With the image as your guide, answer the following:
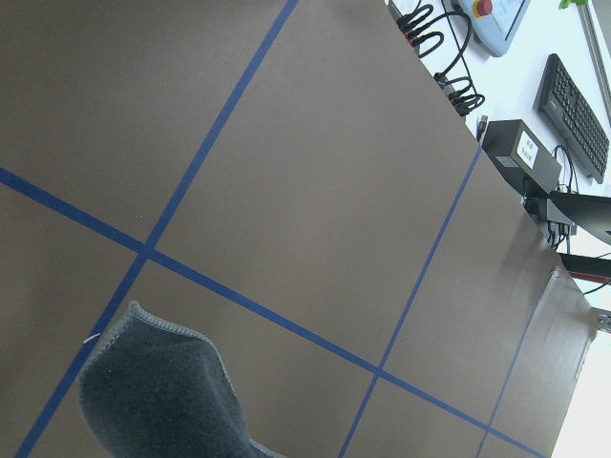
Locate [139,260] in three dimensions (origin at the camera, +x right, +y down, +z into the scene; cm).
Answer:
(-15.4, 2.6, 41.2)

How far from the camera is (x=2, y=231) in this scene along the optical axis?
1.124ft

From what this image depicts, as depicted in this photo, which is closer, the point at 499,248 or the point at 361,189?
the point at 361,189

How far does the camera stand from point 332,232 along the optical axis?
1.831 feet

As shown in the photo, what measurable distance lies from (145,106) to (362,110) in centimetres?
27.4

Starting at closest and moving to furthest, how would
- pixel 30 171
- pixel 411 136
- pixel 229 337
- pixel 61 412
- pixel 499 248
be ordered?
pixel 30 171 < pixel 61 412 < pixel 229 337 < pixel 411 136 < pixel 499 248

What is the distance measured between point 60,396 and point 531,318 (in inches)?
35.18

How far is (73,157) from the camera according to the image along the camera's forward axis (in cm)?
36.7

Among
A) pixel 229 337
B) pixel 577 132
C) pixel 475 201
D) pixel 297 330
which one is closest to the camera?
pixel 229 337

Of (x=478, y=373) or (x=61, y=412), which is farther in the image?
(x=478, y=373)

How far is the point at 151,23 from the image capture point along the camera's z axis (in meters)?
0.391

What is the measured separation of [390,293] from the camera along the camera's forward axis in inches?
25.37

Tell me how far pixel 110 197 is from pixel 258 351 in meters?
0.238

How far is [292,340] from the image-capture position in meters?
0.540

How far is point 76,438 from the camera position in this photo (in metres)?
0.397

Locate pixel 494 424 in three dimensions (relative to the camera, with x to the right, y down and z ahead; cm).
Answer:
(38.5, 39.4, 90.6)

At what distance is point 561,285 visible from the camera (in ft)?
3.362

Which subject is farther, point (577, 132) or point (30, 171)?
point (577, 132)

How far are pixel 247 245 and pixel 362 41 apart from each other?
290mm

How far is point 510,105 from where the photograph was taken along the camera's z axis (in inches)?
37.51

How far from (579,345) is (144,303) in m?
1.161

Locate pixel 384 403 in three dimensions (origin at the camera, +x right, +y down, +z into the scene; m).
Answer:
(0.118, 0.259, 0.669)

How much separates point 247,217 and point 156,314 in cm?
13.5
